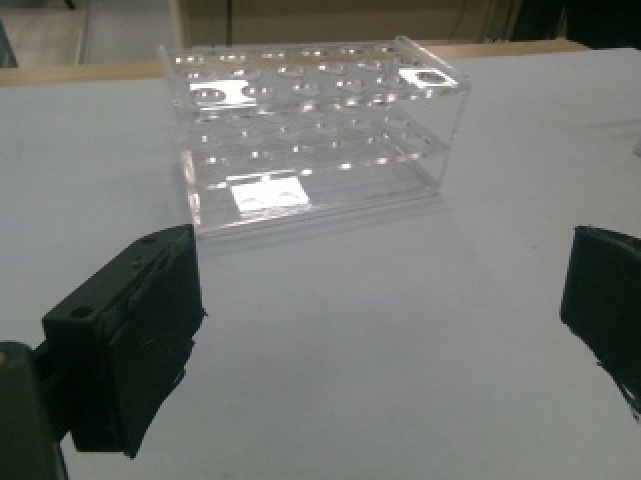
Report the depth value at pixel (477, 459).
Answer: About 15.3 centimeters
So how far away from us is pixel (47, 147) in this picture?
Answer: About 29.2 centimeters
Does pixel (153, 333) or pixel (401, 205) sit farther from the camera?
Answer: Pixel (401, 205)
What's the distance to pixel (417, 339) from the camera position?
Answer: About 19.1 centimeters
From this vantage point, how far off is pixel (289, 237)?
Answer: About 23.9 centimeters
For the log: distance between pixel (309, 267) and pixel (417, 339)?
Answer: About 6.5 centimeters
Tell me how far into the scene pixel (309, 267) sits, measured from the camera.
Answer: About 22.2 centimeters
